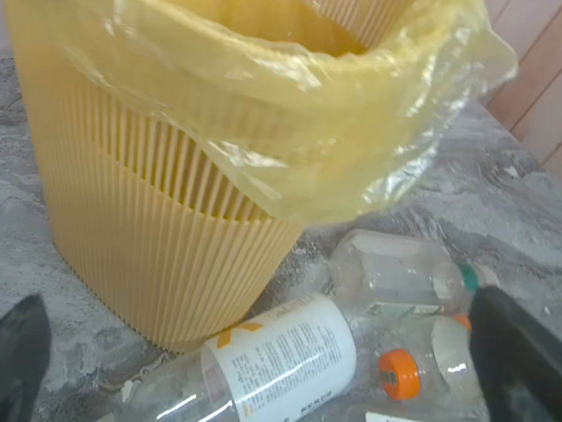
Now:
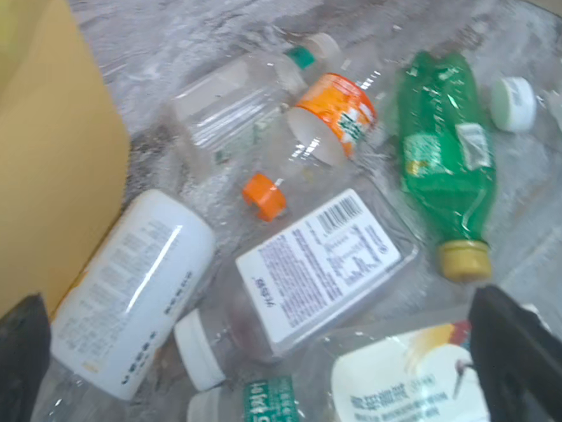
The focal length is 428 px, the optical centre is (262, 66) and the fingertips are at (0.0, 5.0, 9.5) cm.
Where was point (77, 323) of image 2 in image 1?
[248, 362]
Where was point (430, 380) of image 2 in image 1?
out of view
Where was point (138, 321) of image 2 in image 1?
[286, 400]
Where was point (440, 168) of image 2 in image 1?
out of view
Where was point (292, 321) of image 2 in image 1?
out of view
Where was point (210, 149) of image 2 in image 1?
[374, 298]
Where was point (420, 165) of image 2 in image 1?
out of view
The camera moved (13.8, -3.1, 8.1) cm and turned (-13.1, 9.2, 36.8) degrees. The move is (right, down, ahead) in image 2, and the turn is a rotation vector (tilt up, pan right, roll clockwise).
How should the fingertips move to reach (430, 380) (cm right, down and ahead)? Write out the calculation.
Match in image 1: out of view, so can't triangulate
Depth ≈ 20.9 cm
Right of the camera ≈ 8.2 cm
Down from the camera ≈ 14.4 cm
Offset = (right, down, depth) − fingertips = (8.2, 14.4, 20.9) − (0.0, 5.0, 9.5) = (8.2, 9.4, 11.4) cm
Between the fingers? no
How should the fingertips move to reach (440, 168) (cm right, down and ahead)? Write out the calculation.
Match in image 1: out of view, so can't triangulate
Depth ≈ 30.6 cm
Right of the camera ≈ 12.8 cm
Down from the camera ≈ 6.8 cm
Offset = (right, down, depth) − fingertips = (12.8, 6.8, 30.6) − (0.0, 5.0, 9.5) = (12.8, 1.8, 21.1) cm
Between the fingers? no
